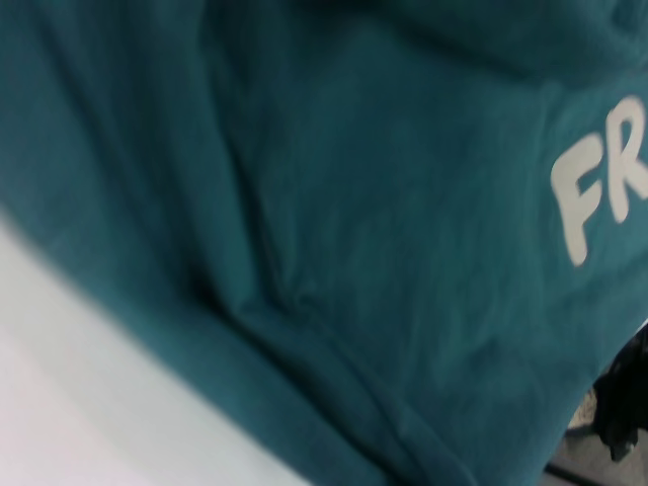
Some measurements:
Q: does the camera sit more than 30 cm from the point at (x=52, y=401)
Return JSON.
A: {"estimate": false}
